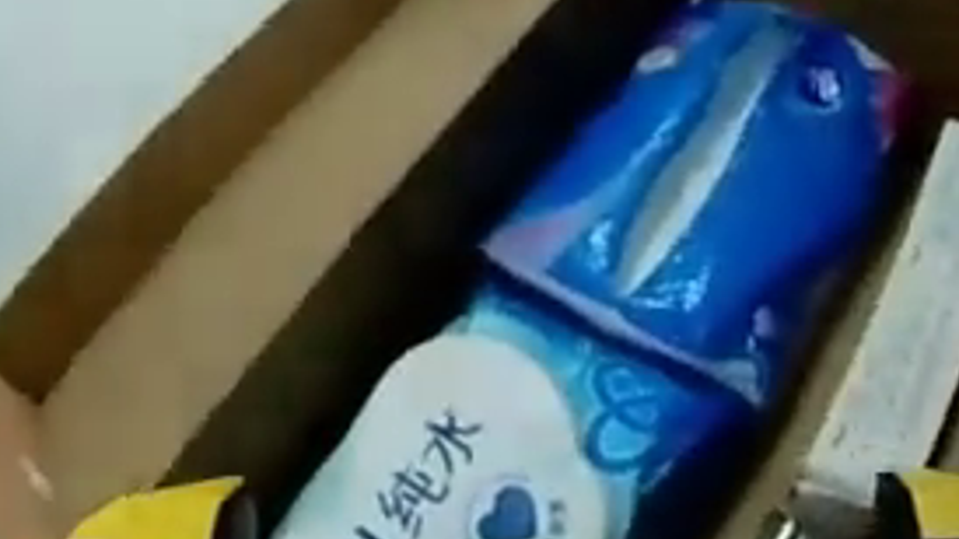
- Teleop here, how wide is the blue pack at pixel column 694, row 225 so I can set the jaws in mm? Format: JSON
- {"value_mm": 90}
- Tell me how far it is between the blue pack at pixel column 694, row 225 and the brown cardboard shoe box at pixel column 264, row 348. Answer in mm. Format: JSON
- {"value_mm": 120}
